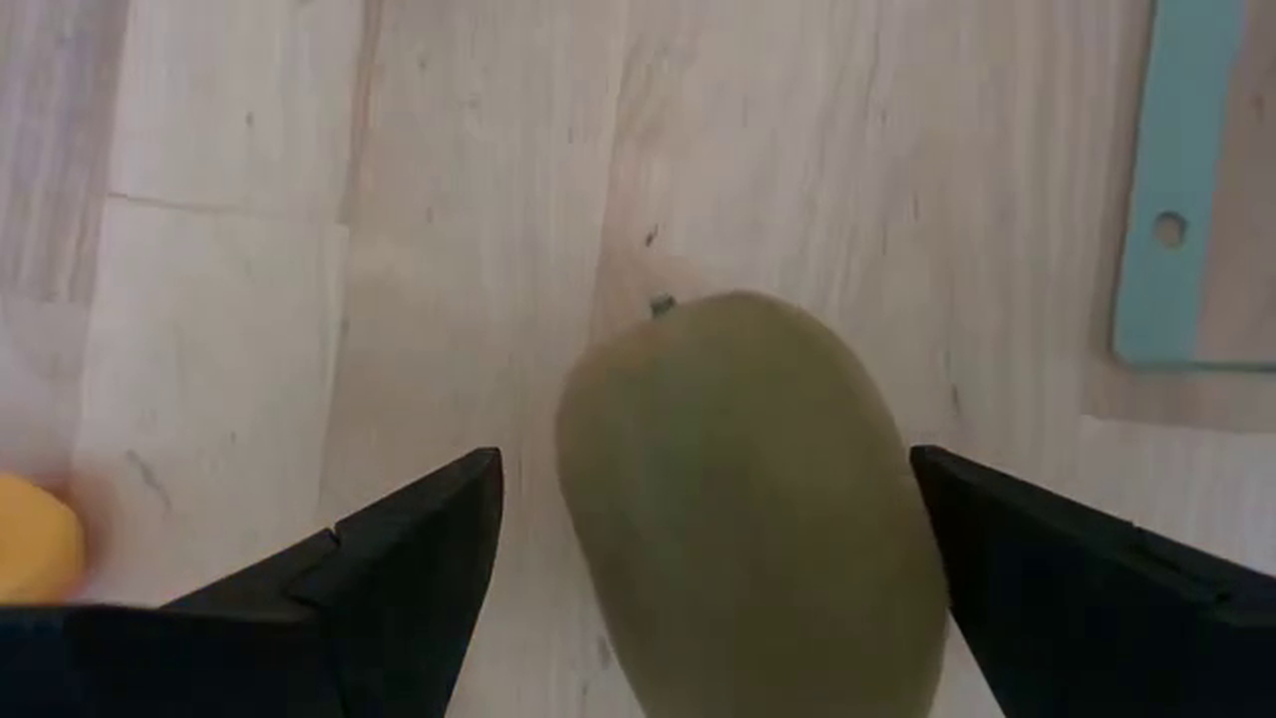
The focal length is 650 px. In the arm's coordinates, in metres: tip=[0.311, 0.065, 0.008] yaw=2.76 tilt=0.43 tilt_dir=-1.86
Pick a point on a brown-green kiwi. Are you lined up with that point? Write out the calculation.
Brown-green kiwi: at (748, 501)
Where the gripper would land: (703, 471)
Gap right in the picture ≈ 0.004 m
Gap up in the picture ≈ -0.002 m
Picture right, in the arm's axes = (cos(yaw), sin(yaw)) = (cos(2.76), sin(2.76)) = (-0.928, 0.372)
Picture up, in the arm's axes = (-sin(yaw), cos(yaw)) = (-0.372, -0.928)
Move = gap right × picture right + gap up × picture up = 0.004 × (-0.928, 0.372) + (-0.002) × (-0.372, -0.928) = (-0.003, 0.003) m
New position = tip + move = (0.311, 0.065) + (-0.003, 0.003) = (0.308, 0.068) m
Distance to move = √((-0.003)² + 0.003²) = 0.004 m
Lined up (within 0.02 m)? 0.004 < 0.02, so yes
